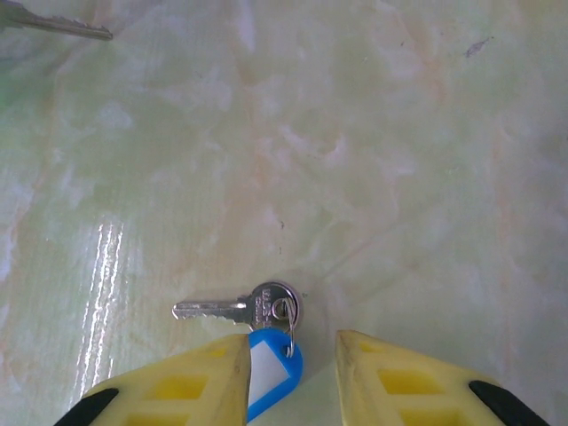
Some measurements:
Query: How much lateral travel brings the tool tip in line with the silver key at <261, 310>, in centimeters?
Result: left: 1.0
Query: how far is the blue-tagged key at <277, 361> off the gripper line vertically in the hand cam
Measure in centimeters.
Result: down: 1.6
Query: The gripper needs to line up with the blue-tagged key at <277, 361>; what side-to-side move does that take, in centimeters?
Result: left: 0.5
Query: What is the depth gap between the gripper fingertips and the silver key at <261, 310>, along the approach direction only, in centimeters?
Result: 2.2
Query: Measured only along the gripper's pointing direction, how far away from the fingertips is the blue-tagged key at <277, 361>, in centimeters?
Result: 1.0
